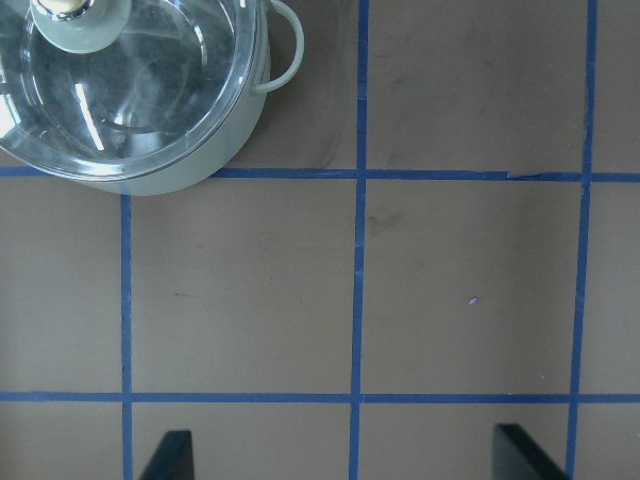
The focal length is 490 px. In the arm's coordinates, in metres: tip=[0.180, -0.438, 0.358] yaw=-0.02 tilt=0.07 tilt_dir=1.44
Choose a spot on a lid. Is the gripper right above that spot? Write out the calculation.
Lid: pixel (100, 109)
Going straight down, the gripper lands at: (312, 303)
Error right in the picture ≈ -0.184 m
Error up in the picture ≈ 0.181 m
Picture right, in the arm's axes = (cos(yaw), sin(yaw)) = (cos(-0.02), sin(-0.02)) = (1.000, -0.020)
Picture up, in the arm's axes = (-sin(yaw), cos(yaw)) = (0.020, 1.000)
Move = error right × picture right + error up × picture up = -0.184 × (1.000, -0.020) + 0.181 × (0.020, 1.000) = (-0.180, 0.185) m
New position = tip + move = (0.180, -0.438) + (-0.180, 0.185) = (0.000, -0.253) m
Length of the move = √((-0.180)² + 0.185²) = 0.258 m
Lined up (within 0.02 m)? 0.258 ≥ 0.02, so no
